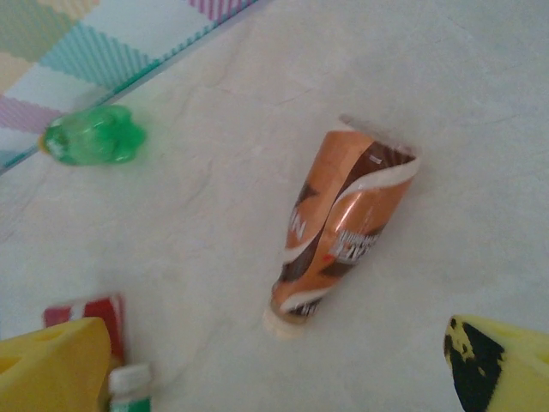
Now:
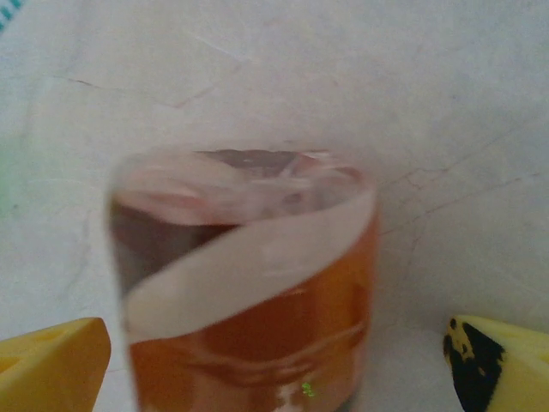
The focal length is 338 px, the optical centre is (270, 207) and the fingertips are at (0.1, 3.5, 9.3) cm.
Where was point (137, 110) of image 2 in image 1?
[254, 106]
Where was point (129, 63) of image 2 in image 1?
[253, 83]
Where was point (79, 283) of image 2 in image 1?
[198, 196]
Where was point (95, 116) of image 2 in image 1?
[228, 108]
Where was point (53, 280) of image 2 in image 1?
[179, 196]
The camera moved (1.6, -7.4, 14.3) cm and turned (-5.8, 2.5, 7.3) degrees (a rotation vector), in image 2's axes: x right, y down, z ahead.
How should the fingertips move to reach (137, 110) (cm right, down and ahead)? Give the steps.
Match in image 1: (254, 106)
Lens distortion: small
Without the rotation = (254, 106) rotated by (5.8, -2.5, -7.3) degrees = (223, 71)
Parallax in x = 223 - 137 = 86 px
Pixels from centre = 223 - 270 = -47 px
Depth = (focal length · move right - pixels from centre · move ahead) / parallax = (338 · 1.6 - (-47) · 14.3) / 86 = (540.8 - (-672.1)) / 86 = 1212.9 / 86 = 14.1 cm
Right of the camera = (x - centre x) · depth / focal length = (137 - 270) · 14.1 / 338 = -5.5 cm
Down from the camera = (y - centre y) · depth / focal length = (110 - 207) · 14.1 / 338 = -4.0 cm
From the fingertips = (right, down, depth) - fingertips = (-5.5, -4.0, 14.1) - (0.1, 3.5, 9.3) = (-5.6, -7.5, 4.8) cm
Between the fingers? no
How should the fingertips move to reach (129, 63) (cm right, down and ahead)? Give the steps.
Match in image 1: (253, 83)
Lens distortion: small
Without the rotation = (253, 83) rotated by (5.8, -2.5, -7.3) degrees = (218, 46)
Parallax in x = 218 - 129 = 89 px
Pixels from centre = 218 - 270 = -52 px
Depth = (focal length · move right - pixels from centre · move ahead) / parallax = (338 · 1.6 - (-52) · 14.3) / 89 = (540.8 - (-743.6)) / 89 = 1284.4 / 89 = 14.4 cm
Right of the camera = (x - centre x) · depth / focal length = (129 - 270) · 14.4 / 338 = -6.0 cm
Down from the camera = (y - centre y) · depth / focal length = (63 - 207) · 14.4 / 338 = -6.1 cm
From the fingertips = (right, down, depth) - fingertips = (-6.0, -6.1, 14.4) - (0.1, 3.5, 9.3) = (-6.1, -9.6, 5.1) cm
Between the fingers? no
